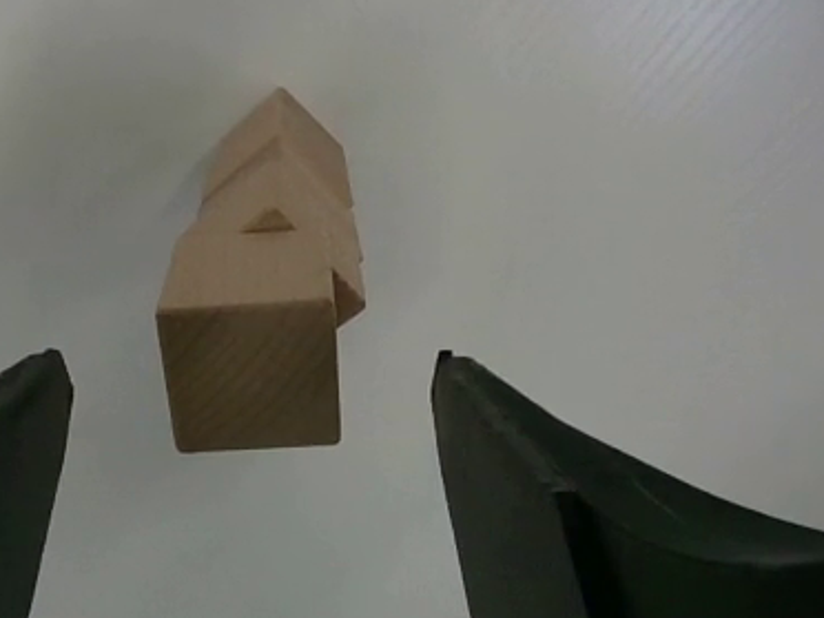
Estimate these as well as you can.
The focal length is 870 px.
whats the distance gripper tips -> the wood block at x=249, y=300 Around 0.012 meters
